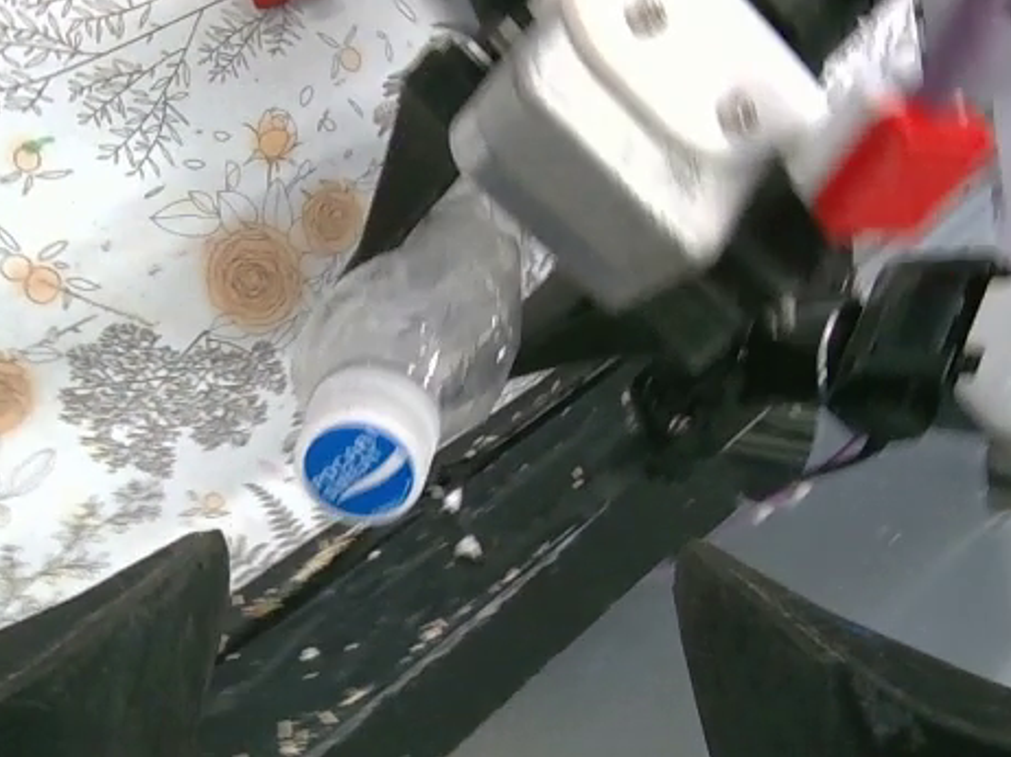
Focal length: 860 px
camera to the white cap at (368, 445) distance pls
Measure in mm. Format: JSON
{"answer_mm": 183}
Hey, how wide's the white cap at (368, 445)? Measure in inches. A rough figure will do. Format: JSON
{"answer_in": 1}
